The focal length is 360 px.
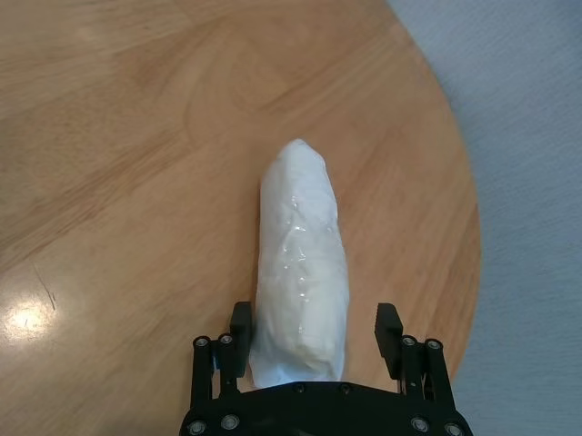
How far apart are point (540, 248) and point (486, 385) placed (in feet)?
0.870

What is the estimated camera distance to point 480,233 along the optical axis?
339 mm

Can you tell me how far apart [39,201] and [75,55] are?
0.093m

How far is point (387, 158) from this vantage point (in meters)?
0.312

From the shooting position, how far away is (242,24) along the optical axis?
0.286 meters

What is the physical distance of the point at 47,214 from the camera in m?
0.165

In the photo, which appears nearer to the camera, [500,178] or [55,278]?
[55,278]

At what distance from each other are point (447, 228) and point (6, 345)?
30.9cm

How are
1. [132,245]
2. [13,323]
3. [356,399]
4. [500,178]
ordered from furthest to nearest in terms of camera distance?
[500,178]
[132,245]
[13,323]
[356,399]

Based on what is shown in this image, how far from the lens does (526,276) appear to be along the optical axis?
44.7 centimetres

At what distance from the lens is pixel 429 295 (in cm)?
27.1

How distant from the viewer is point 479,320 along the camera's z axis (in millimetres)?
520

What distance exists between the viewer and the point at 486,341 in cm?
52.7

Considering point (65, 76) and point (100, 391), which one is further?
point (65, 76)

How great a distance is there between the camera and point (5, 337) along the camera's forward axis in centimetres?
14.1

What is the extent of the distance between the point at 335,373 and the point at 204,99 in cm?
18.5

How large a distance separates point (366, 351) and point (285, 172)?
12.4 centimetres

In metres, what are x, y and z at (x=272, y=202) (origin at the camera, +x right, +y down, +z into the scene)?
(-0.009, -0.009, 0.182)

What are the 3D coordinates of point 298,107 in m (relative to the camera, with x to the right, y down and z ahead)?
(0.006, -0.088, 0.281)

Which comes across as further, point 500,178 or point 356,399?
point 500,178

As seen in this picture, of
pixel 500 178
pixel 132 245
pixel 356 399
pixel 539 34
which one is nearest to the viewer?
pixel 356 399

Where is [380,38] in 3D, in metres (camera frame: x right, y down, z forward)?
(0.098, -0.200, 0.391)

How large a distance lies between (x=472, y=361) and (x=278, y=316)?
0.534 meters
